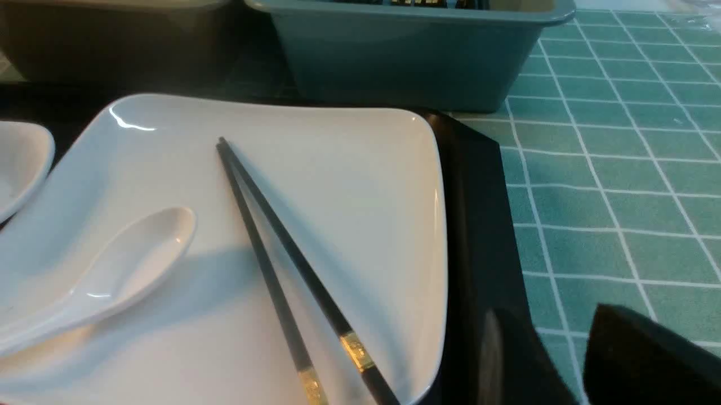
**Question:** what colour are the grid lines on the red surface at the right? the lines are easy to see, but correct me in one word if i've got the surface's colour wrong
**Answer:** green

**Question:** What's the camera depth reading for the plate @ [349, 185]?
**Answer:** Estimated at 33 cm.

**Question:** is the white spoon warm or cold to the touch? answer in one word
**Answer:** unknown

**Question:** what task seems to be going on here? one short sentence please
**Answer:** the robot seems to be handling tableware on a table.

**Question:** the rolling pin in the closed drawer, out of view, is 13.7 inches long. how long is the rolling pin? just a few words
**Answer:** 13.7 inches long

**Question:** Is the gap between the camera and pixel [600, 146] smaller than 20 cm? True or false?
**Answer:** false

